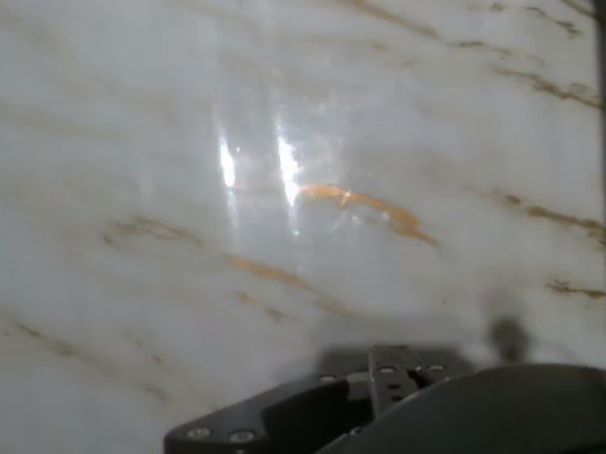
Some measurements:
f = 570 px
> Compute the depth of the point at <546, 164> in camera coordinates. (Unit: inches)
16.4 inches
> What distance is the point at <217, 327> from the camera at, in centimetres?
41.3 centimetres
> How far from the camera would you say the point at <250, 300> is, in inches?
16.3 inches
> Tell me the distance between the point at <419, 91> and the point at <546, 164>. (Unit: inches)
4.1 inches
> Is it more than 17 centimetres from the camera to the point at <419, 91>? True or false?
true
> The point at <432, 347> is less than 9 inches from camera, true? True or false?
false
